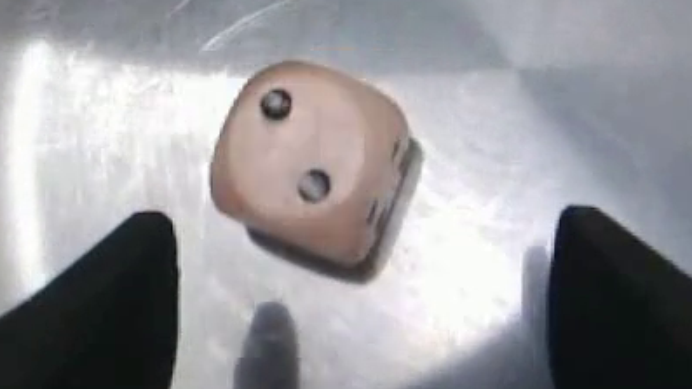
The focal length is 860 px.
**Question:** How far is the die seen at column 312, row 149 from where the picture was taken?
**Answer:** Around 5.8 inches.

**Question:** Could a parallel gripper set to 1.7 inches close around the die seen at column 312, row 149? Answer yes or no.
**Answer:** Yes.

